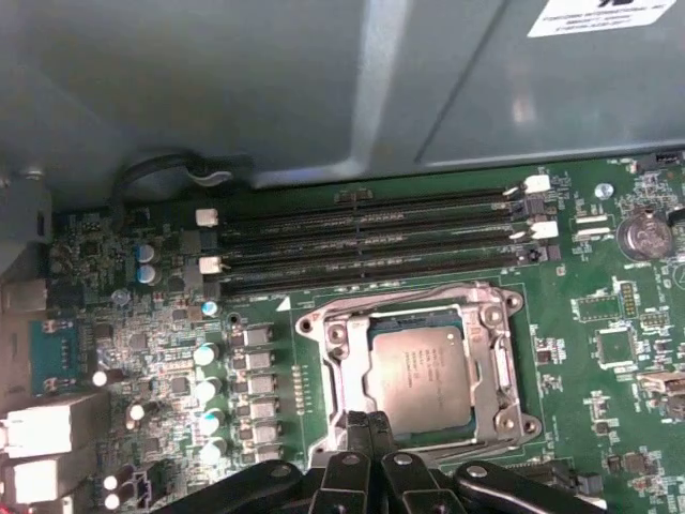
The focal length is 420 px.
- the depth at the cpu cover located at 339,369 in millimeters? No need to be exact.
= 183
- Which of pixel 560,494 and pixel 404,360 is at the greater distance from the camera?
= pixel 404,360
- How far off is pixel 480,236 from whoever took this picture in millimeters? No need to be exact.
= 193
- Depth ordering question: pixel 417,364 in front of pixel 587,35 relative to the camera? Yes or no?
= No.
